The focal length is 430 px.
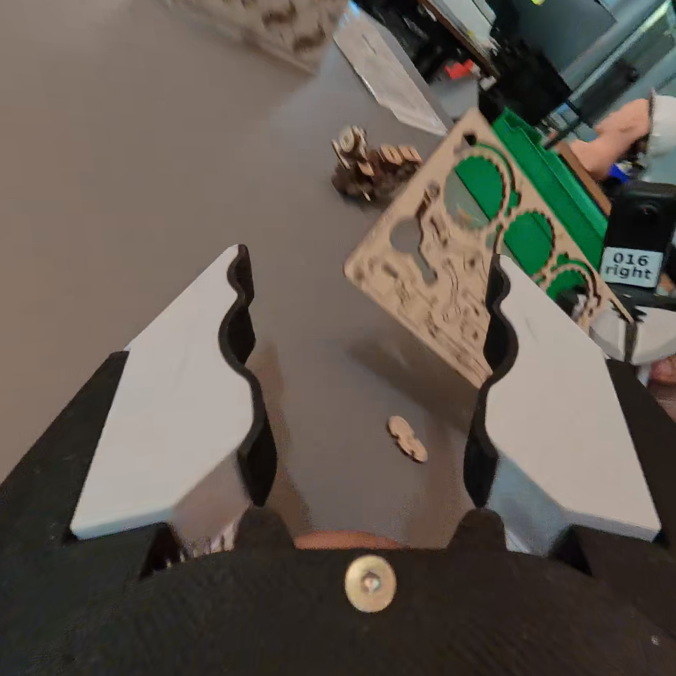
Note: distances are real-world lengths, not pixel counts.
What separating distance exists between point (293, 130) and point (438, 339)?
0.226m

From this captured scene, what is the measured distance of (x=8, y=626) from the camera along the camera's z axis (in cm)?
5.8

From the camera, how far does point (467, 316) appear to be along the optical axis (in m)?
0.202

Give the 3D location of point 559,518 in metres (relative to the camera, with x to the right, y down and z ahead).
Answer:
(0.033, 0.026, 0.063)

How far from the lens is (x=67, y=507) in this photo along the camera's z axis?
0.069 meters

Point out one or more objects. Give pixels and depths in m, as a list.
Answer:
- grey bench (32,168): 0.174 m
- half-built model (373,168): 0.321 m

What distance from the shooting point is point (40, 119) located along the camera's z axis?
0.612ft

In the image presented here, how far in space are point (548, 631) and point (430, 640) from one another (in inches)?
0.51

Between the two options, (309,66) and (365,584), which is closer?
(365,584)

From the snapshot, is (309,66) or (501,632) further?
(309,66)

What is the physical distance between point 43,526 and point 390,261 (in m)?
0.143

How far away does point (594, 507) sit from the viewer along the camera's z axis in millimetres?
62

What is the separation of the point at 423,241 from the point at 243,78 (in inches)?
9.21

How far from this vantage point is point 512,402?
7.8 centimetres

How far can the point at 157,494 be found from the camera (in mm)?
69

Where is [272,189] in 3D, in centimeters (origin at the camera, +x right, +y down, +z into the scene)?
(-4.0, -9.9, 27.2)

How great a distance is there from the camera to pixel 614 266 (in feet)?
1.052
